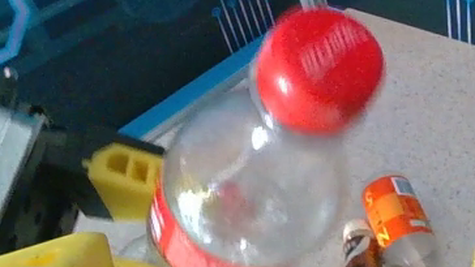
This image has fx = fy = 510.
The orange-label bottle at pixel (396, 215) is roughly 5.7 centimeters across.
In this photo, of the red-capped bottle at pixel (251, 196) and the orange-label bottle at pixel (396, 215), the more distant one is the orange-label bottle.
